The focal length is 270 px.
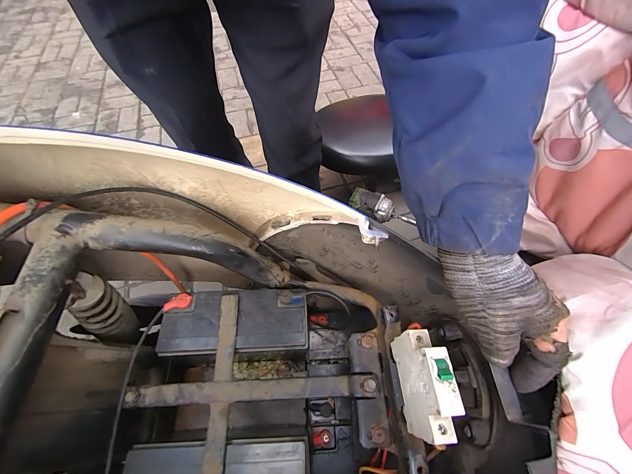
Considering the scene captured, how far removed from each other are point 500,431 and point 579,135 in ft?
1.18

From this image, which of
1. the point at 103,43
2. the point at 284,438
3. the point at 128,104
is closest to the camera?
the point at 284,438

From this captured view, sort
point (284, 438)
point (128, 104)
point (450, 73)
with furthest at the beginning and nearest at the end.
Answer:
point (128, 104)
point (284, 438)
point (450, 73)

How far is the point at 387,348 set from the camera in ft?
0.92

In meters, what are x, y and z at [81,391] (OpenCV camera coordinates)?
(-0.261, 0.172, 0.296)

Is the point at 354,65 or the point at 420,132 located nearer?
the point at 420,132

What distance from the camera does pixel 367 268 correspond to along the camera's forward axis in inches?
13.74

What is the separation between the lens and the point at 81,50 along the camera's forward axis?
1.75 meters

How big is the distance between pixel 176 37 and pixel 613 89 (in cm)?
60.5

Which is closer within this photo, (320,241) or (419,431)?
(419,431)

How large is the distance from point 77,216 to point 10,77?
2406mm

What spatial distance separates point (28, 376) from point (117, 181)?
0.19 meters

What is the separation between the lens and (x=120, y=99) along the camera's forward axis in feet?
4.81

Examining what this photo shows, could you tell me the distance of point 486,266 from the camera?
197 millimetres

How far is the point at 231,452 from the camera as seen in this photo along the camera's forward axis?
263 mm

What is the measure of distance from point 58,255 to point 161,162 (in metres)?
0.12

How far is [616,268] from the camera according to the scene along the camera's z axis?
32.2cm

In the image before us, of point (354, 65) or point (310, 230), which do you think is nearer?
point (310, 230)

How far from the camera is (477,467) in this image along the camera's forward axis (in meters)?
0.24

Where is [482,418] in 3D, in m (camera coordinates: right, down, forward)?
(0.155, 0.169, 0.248)

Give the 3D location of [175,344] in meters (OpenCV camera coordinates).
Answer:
(-0.164, 0.126, 0.311)

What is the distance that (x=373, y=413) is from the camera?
273 millimetres
